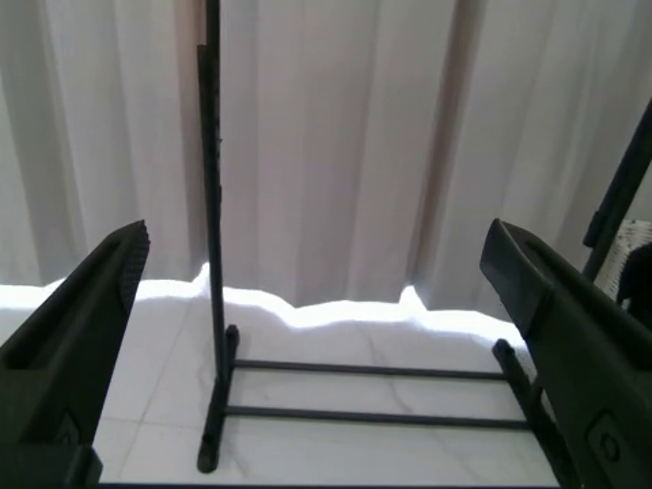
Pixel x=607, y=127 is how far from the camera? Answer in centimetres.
about 110.8 cm
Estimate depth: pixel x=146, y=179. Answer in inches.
about 45.2 in
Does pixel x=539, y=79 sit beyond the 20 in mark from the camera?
yes
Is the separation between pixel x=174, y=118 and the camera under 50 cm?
no
